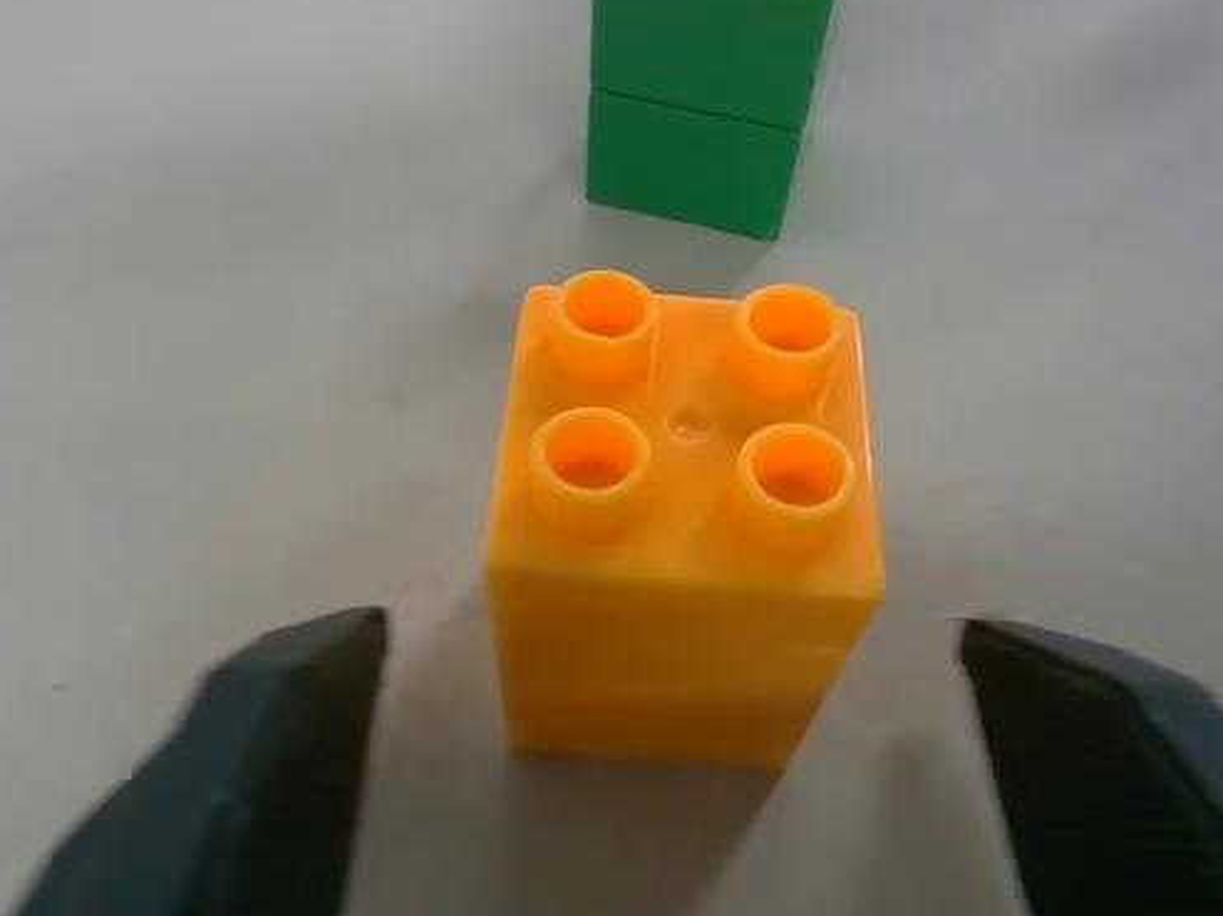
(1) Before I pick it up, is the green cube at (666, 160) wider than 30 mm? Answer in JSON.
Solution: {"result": false}
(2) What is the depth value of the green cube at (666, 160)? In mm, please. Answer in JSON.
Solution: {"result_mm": 153}
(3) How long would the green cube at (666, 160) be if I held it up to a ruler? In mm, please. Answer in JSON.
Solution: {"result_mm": 32}
